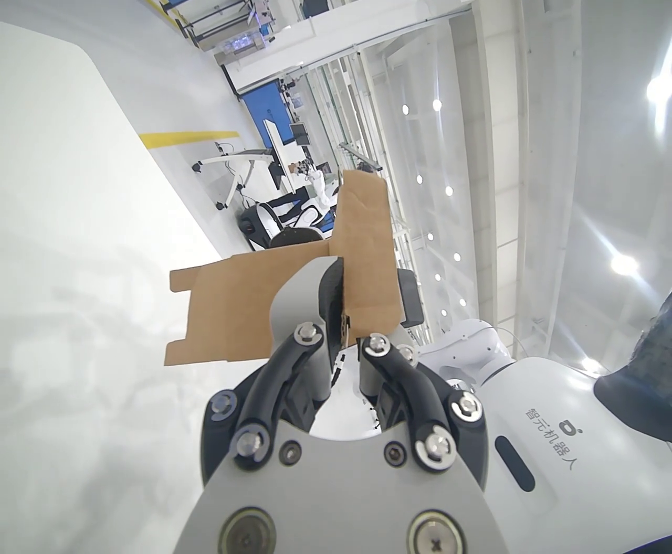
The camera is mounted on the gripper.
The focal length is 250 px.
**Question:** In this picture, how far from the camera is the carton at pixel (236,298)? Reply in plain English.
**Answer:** The distance between the lens and the carton at pixel (236,298) is 18.4 centimeters.

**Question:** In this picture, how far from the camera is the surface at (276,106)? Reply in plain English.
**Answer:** The distance between the lens and the surface at (276,106) is 493.5 centimeters.

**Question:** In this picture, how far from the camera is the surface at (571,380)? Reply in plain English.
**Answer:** The distance between the lens and the surface at (571,380) is 35.0 centimeters.

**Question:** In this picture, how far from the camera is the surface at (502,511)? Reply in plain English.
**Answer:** The distance between the lens and the surface at (502,511) is 28.3 centimeters.

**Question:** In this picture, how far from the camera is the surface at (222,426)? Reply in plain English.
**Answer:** The distance between the lens and the surface at (222,426) is 6.6 centimeters.

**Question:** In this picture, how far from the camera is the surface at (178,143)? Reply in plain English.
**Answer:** The distance between the lens and the surface at (178,143) is 202.4 centimeters.

